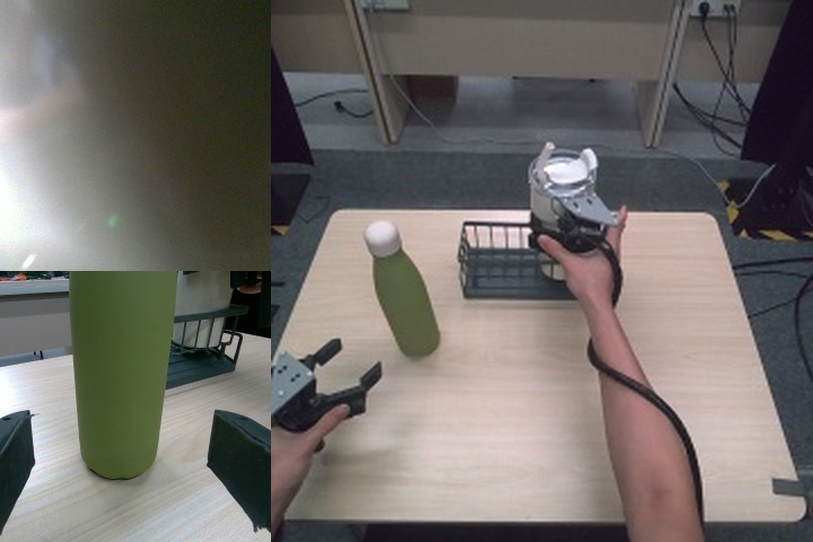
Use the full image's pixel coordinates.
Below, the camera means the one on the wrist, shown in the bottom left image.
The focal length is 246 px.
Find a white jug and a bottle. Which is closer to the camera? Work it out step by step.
White jug: at (201, 305), depth ≈ 35.2 cm
Bottle: at (119, 367), depth ≈ 16.1 cm
Comparison: 16.1 < 35.2
Answer: bottle
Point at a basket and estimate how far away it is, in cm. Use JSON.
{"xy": [201, 356], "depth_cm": 42.7}
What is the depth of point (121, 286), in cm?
13.7
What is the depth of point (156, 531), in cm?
17.2
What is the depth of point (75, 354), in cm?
17.5
